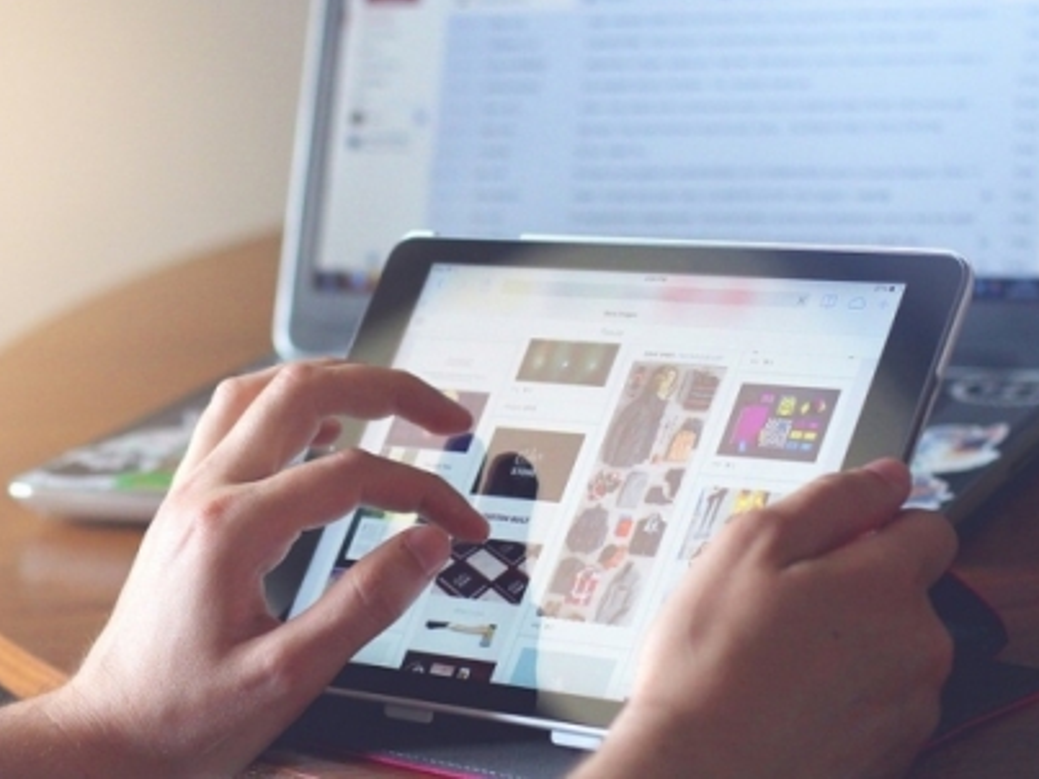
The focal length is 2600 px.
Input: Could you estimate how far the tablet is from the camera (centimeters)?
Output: 77.0 cm
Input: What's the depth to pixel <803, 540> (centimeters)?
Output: 69.1 cm
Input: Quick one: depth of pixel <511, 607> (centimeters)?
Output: 75.5 cm
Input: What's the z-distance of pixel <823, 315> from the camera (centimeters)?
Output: 76.4 cm
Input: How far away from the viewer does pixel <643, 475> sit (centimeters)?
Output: 76.0 cm
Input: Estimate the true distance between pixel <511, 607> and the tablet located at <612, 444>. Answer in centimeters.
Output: 5.8 cm
